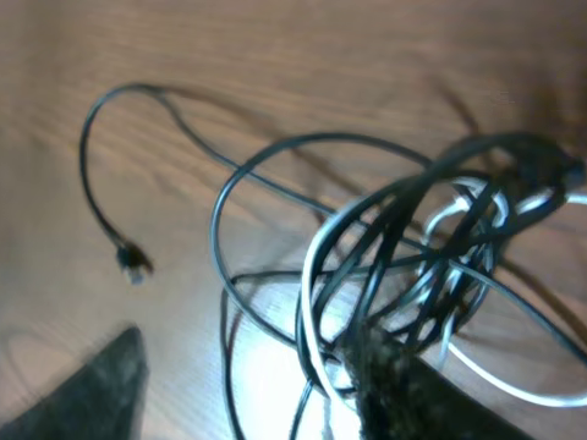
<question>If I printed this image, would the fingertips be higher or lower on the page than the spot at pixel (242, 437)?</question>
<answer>Higher.</answer>
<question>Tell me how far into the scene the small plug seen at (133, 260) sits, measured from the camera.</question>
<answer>33.0 cm.</answer>
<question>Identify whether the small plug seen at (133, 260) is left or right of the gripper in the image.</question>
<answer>Left.</answer>
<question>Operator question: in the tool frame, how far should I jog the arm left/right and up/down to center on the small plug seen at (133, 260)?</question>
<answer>Left by 8.9 cm / down by 9.8 cm.</answer>
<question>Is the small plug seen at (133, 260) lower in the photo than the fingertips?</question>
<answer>No.</answer>
